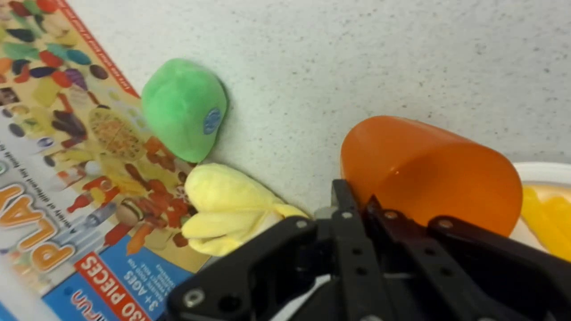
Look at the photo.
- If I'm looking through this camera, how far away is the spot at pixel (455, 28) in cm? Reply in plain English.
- Seen from the camera, the spot at pixel (455, 28) lies at a depth of 19.1cm.
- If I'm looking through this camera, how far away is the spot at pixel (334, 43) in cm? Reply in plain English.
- Seen from the camera, the spot at pixel (334, 43) lies at a depth of 22.1cm.
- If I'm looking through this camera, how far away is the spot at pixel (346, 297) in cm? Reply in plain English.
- Seen from the camera, the spot at pixel (346, 297) lies at a depth of 7.7cm.
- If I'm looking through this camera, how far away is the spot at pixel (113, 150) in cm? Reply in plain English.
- Seen from the camera, the spot at pixel (113, 150) lies at a depth of 27.7cm.
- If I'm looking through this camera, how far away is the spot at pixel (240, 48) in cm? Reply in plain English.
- Seen from the camera, the spot at pixel (240, 48) lies at a depth of 25.1cm.
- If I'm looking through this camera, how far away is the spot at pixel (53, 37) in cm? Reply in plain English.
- Seen from the camera, the spot at pixel (53, 37) lies at a depth of 28.2cm.
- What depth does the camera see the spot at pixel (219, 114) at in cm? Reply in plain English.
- The depth of the spot at pixel (219, 114) is 26.4cm.
